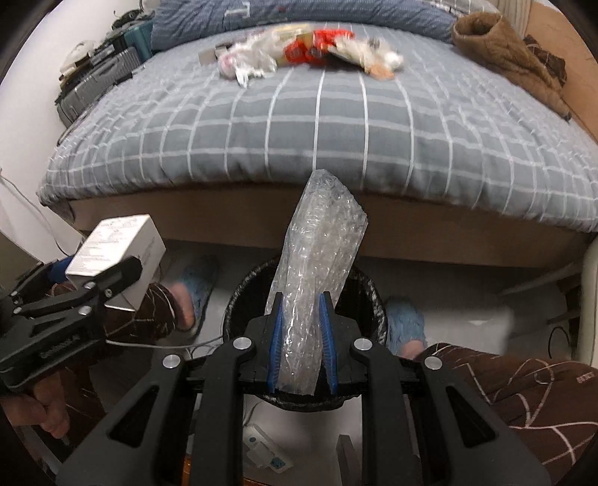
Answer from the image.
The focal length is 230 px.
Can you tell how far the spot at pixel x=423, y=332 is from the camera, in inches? 20 in
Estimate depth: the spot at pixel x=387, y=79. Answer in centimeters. 23 cm
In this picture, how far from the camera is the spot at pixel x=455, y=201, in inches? 9 in
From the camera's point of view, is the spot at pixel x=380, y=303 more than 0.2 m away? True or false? true
